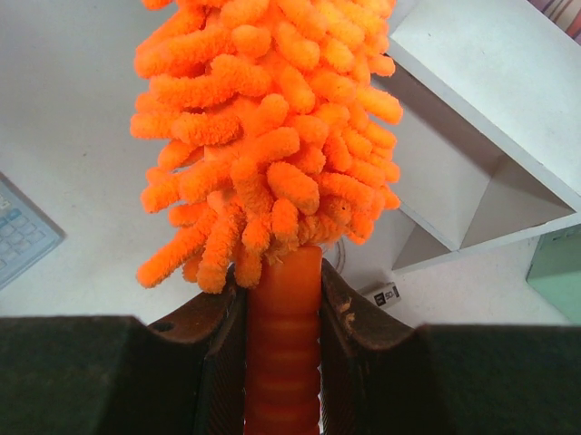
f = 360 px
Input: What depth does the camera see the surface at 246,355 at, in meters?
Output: Its depth is about 0.106 m.
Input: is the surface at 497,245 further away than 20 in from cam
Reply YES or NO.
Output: NO
